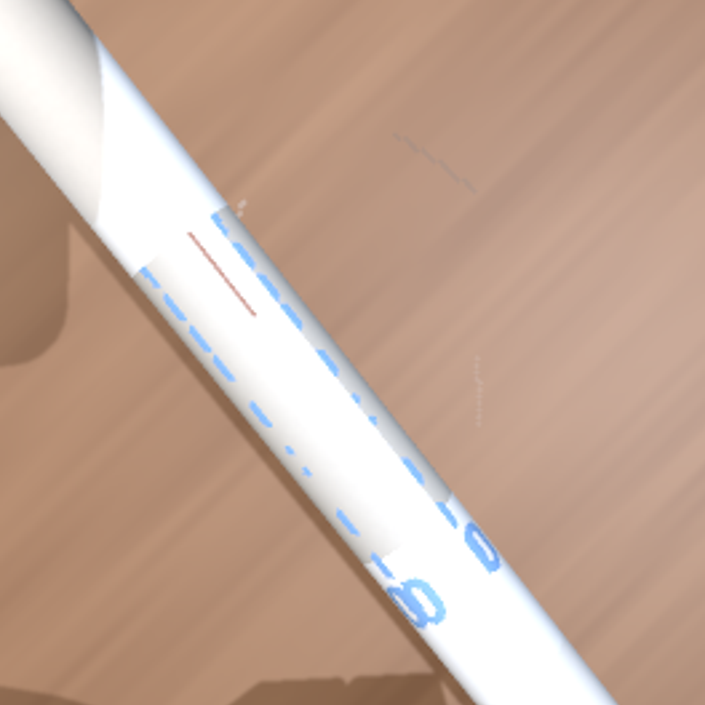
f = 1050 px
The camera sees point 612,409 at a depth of 4.1 in.
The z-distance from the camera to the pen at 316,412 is 3.6 in.
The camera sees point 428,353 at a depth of 4.0 in.
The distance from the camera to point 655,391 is 4.1 in.
